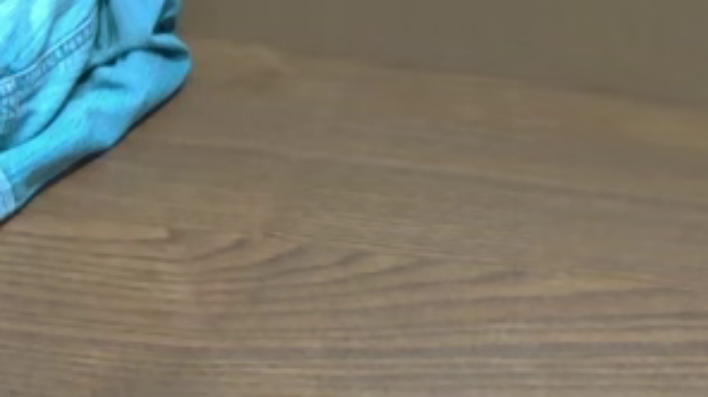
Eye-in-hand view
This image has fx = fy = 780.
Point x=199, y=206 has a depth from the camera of 0.42 m.
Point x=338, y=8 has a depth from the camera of 0.59 m.
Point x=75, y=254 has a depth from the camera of 0.38 m.
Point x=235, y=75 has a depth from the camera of 0.56 m.
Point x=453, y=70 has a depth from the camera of 0.62 m.
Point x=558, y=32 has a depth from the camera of 0.59 m.
